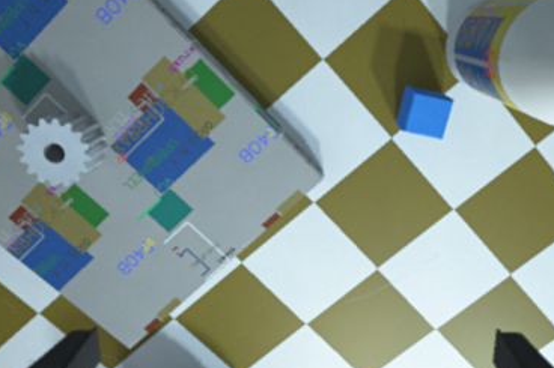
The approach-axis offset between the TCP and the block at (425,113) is 15 cm.
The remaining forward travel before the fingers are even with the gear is 14 cm.
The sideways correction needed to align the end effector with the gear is 11 cm to the left.
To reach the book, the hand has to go left.
